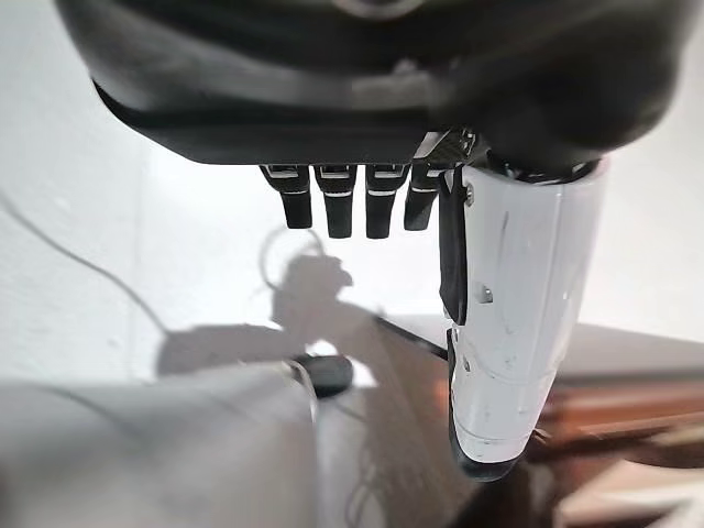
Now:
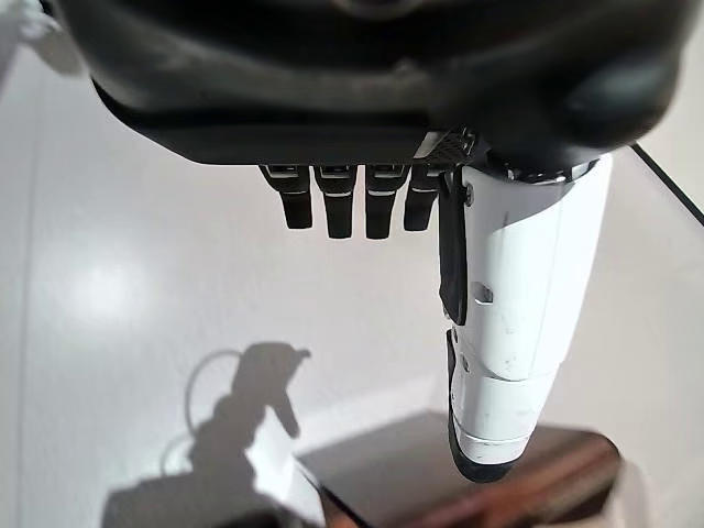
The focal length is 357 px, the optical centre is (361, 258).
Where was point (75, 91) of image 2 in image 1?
out of view
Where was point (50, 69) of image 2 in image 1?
out of view
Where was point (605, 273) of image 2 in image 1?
out of view
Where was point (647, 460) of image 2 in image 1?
out of view
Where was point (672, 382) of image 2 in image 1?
out of view
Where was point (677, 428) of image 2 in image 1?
out of view
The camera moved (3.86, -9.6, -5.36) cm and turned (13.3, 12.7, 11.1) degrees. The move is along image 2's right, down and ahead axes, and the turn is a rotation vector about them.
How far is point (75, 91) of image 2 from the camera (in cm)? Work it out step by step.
Match in image 1: out of view, so can't triangulate
Depth by eye: about 71.9 cm
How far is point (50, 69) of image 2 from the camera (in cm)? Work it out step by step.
Match in image 1: out of view, so can't triangulate
Depth by eye: about 71.8 cm
